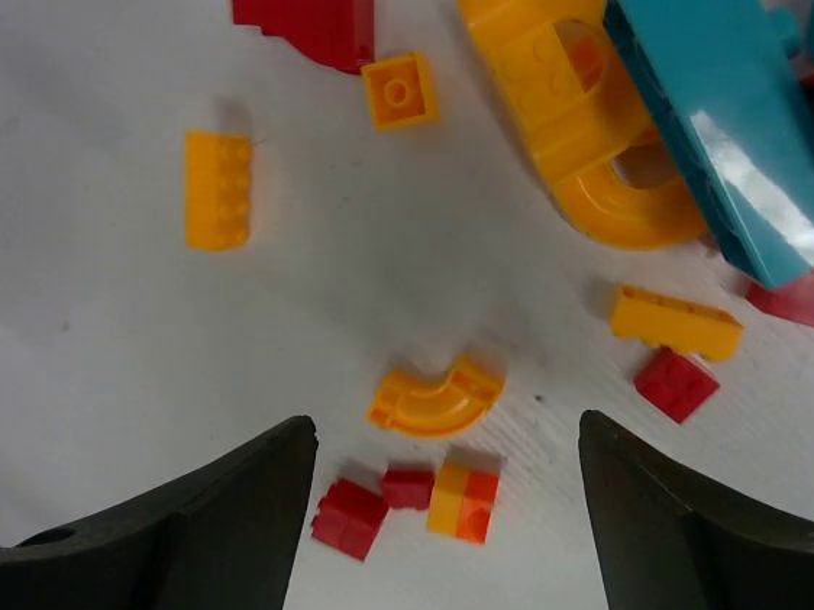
If a pointer landed on the tiny red lego at (671, 383) when it was meant for the small orange lego at (397, 83), which direction would correct it, left or right?
[a] right
[b] left
Answer: b
With pixel x growing to the right, is the tiny red lego at (671, 383)'s x-coordinate larger or smaller than the gripper's in the camera image?
[a] larger
[b] smaller
Answer: a
